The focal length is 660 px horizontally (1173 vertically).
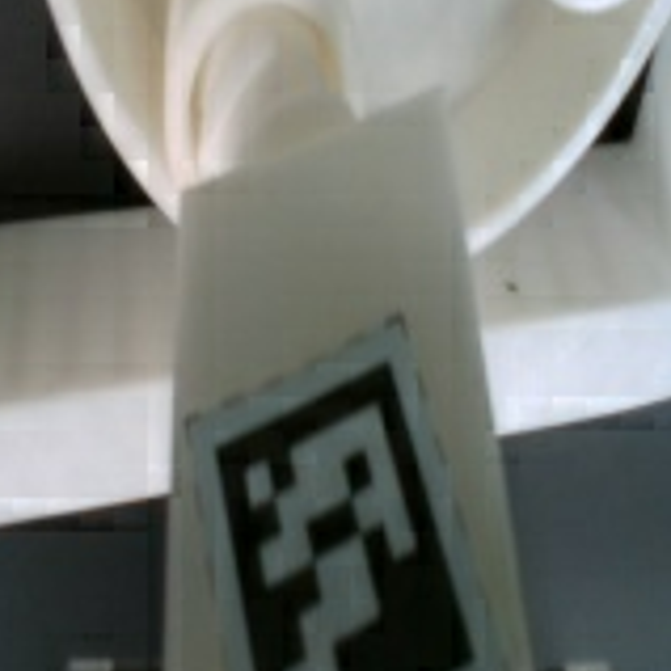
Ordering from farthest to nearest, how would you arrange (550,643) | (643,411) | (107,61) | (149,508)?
(550,643), (643,411), (149,508), (107,61)

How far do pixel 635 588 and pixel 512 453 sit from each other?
0.085m

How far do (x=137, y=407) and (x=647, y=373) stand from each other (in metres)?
0.110

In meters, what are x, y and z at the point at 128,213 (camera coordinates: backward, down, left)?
(-0.143, -0.015, 0.045)

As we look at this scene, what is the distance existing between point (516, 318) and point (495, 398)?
0.012 metres

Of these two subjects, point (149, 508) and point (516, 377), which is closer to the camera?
point (516, 377)

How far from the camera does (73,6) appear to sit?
8.5 centimetres

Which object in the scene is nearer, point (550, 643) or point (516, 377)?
point (516, 377)

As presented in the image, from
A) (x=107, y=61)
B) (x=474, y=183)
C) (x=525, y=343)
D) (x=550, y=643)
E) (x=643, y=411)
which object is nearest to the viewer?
(x=107, y=61)

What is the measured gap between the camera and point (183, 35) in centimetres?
9.2

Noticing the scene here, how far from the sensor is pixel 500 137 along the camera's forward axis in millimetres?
113

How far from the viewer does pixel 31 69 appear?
0.127 m

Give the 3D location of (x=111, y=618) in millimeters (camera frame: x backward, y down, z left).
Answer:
(-208, 51, 71)

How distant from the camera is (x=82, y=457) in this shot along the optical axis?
0.129 meters

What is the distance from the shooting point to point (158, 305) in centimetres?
13.3

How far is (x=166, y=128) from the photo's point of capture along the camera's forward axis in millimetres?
95

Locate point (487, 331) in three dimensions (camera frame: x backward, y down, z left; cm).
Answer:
(-13.7, 0.0, -3.0)

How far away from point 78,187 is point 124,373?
0.097 feet

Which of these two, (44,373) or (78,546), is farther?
(78,546)

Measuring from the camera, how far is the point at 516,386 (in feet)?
0.477

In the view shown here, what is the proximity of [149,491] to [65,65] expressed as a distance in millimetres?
51

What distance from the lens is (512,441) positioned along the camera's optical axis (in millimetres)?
208

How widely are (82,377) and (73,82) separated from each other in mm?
33
